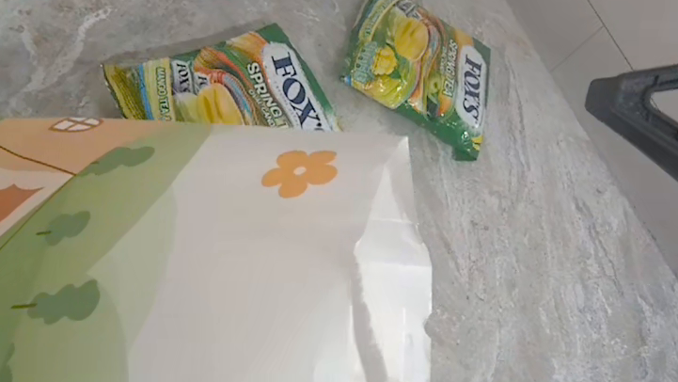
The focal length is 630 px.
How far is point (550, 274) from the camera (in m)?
0.568
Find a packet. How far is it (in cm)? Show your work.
Position in the image: (414, 64)
Endpoints: (353, 30), (483, 109)
Apparent span = √((483 − 353)² + (109 − 30)²) = 152 px
Physical span ≈ 14.5 cm
Distance = focal length × physical span ÷ apparent span = 630 × 14.5 ÷ 152 = 60.1 cm
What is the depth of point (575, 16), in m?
0.748
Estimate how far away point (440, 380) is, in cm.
46.8
